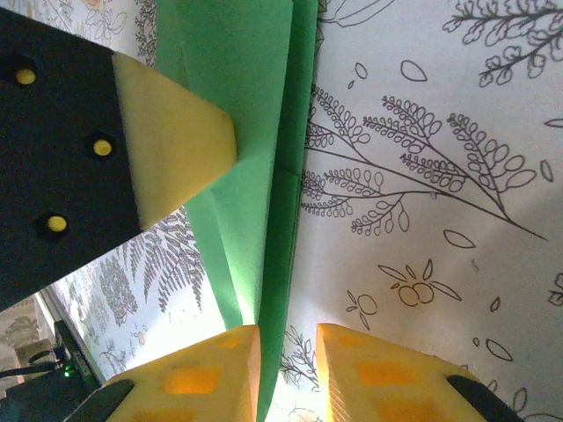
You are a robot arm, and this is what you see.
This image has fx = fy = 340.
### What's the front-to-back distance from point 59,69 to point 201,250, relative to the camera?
3.2 inches farther.

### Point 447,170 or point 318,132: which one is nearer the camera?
It looks like point 447,170 is nearer.

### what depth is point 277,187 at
It's 4.1 inches away.

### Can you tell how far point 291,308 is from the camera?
Its depth is about 4.5 inches.

